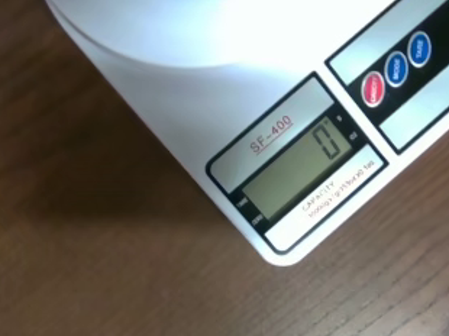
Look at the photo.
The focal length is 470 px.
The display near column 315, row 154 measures 1.9 centimeters across.
